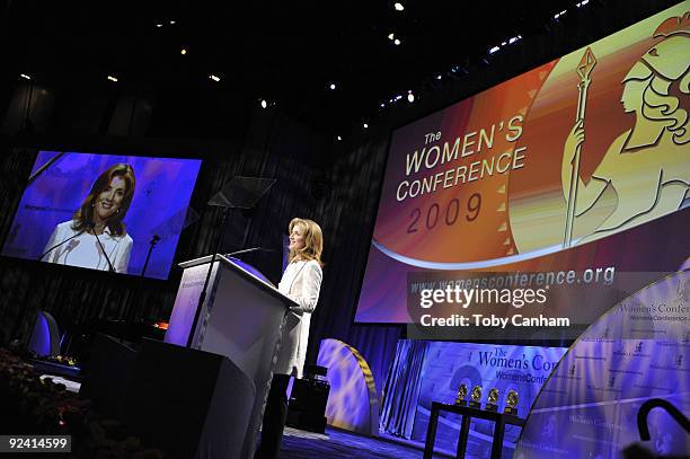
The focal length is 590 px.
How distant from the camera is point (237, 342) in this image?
7.73 ft

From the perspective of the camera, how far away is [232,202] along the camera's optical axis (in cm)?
293

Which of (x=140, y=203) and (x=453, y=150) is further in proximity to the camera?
(x=140, y=203)

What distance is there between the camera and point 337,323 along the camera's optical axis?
7730 millimetres

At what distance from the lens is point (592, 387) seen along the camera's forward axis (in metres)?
1.68

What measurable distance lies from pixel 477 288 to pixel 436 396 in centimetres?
155

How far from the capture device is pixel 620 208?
444 cm

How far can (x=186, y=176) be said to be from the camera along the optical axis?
941 centimetres

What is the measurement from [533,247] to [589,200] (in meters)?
0.62

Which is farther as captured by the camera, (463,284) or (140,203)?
(140,203)

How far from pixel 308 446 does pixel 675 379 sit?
2788mm

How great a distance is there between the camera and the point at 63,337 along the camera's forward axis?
8.78 metres

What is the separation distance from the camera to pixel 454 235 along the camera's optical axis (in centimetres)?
601

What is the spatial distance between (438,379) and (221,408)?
16.8ft

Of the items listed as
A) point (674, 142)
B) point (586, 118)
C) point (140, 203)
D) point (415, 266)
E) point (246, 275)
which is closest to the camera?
point (246, 275)

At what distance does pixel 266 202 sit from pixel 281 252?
808mm

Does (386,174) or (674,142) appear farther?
(386,174)

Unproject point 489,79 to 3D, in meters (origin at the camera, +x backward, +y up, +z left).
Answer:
(-6.79, 1.72, -1.66)

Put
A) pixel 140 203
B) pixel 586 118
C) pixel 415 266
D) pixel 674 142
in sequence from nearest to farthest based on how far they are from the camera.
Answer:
pixel 674 142 < pixel 586 118 < pixel 415 266 < pixel 140 203

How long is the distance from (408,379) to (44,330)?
4162 millimetres

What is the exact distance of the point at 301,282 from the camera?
109 inches

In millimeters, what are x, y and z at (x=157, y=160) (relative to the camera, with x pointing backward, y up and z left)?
(-9680, 1125, 3071)

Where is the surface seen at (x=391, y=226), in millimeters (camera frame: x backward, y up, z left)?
(-6969, 40, -551)
